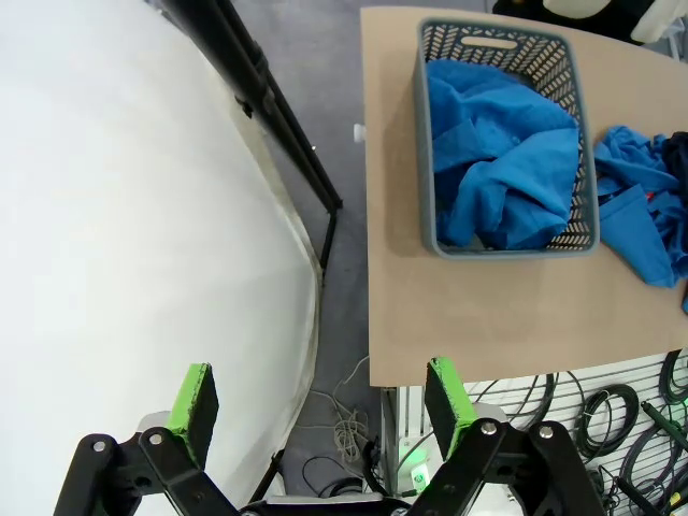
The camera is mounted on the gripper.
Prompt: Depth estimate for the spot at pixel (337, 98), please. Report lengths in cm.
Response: 140.6 centimetres.

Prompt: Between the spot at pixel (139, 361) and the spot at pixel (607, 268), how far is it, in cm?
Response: 69.9 centimetres.

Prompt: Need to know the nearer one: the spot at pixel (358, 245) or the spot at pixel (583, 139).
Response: The spot at pixel (583, 139).

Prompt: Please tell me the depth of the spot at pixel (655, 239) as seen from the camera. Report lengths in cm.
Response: 47.5 centimetres.

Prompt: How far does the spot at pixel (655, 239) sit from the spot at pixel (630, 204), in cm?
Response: 7.5 centimetres.

